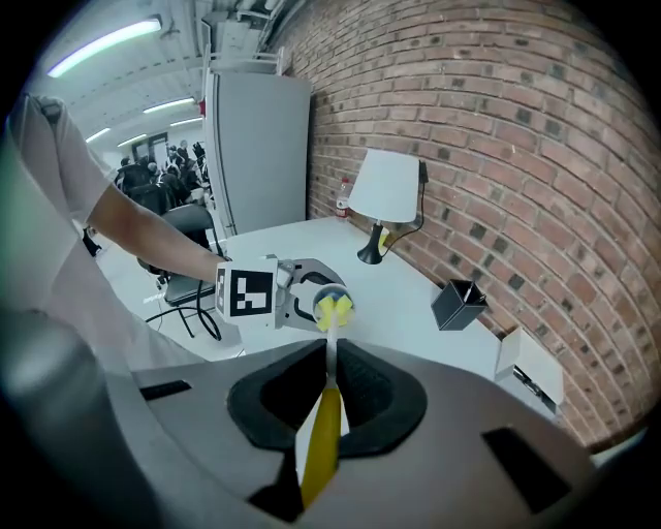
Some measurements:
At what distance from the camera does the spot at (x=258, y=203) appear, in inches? The spot at (x=258, y=203) sits about 33.6 in away.
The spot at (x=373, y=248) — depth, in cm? Maybe 55.1 cm.
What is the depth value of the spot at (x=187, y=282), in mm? Somewhere near 788 mm.
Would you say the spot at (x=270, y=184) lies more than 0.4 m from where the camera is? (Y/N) Y
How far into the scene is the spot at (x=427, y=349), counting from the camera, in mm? About 318 mm.
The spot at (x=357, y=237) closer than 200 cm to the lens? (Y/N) Y
